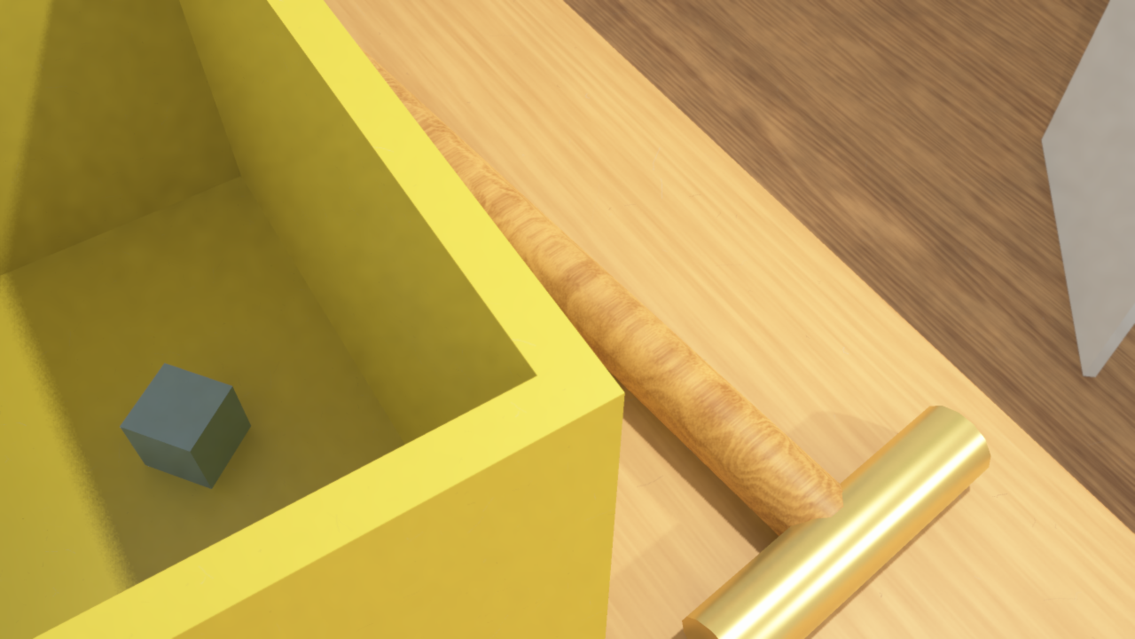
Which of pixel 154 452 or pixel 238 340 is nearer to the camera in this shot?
pixel 154 452

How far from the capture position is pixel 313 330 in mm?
394

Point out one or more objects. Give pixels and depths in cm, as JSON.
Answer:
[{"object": "hammer", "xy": [736, 434], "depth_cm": 34.4}]

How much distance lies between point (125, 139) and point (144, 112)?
13mm

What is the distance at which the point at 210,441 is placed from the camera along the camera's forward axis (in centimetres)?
34.7

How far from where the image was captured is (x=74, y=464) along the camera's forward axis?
0.362 m

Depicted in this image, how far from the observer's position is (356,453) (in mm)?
365

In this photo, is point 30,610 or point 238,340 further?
point 238,340

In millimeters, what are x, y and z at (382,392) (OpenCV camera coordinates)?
(-61, 24, 358)

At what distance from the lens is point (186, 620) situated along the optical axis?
0.159 metres

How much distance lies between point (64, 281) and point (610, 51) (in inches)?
9.66

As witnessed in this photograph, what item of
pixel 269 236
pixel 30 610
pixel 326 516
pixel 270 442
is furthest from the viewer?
pixel 269 236

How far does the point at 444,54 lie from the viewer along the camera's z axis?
485 mm

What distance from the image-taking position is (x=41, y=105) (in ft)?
1.207

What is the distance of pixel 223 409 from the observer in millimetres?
349

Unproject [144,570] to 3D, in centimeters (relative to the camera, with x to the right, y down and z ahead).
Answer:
(-13.2, 7.8, 34.1)

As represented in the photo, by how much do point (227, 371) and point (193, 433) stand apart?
0.047 metres

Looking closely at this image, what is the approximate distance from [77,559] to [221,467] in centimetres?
5.1
